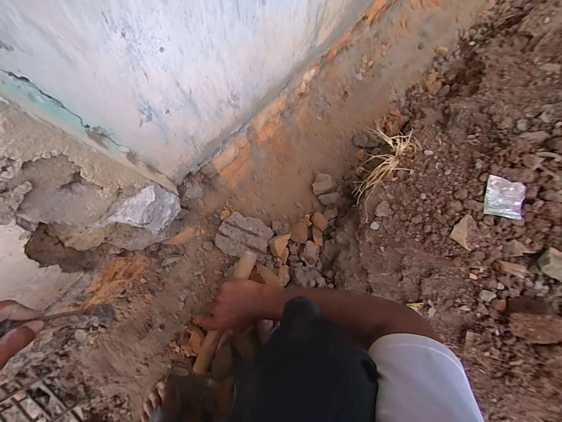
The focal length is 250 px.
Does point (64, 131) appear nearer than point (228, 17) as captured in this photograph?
Yes

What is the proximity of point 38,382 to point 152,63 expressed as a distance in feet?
2.77

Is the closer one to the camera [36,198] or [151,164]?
[36,198]

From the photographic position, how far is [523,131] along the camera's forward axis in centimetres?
54.2

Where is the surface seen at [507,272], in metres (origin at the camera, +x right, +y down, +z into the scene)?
(0.393, 0.107, 0.434)

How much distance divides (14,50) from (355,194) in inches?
23.12

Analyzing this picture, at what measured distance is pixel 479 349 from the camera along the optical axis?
419 millimetres

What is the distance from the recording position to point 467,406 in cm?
22.9

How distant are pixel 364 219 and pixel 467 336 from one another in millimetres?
275

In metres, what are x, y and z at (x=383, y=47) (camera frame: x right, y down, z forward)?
(0.360, -0.578, 0.884)

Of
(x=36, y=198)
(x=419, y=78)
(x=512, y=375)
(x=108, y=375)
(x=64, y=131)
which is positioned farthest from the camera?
(x=419, y=78)

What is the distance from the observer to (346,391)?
22.8 cm

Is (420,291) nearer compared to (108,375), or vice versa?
(420,291)

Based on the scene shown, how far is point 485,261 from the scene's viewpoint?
44.9cm

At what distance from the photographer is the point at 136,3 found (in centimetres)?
22.9

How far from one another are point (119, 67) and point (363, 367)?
0.39 metres

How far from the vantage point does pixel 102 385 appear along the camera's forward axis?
0.66 m

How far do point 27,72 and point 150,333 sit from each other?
676 mm

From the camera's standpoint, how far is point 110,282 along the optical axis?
60.1 cm

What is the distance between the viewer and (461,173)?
1.688 ft

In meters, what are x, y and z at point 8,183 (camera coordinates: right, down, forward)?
(-0.229, -0.023, 0.210)

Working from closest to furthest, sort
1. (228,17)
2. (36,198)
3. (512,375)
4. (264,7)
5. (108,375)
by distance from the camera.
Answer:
(36,198), (228,17), (264,7), (512,375), (108,375)

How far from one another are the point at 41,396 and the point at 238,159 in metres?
0.79
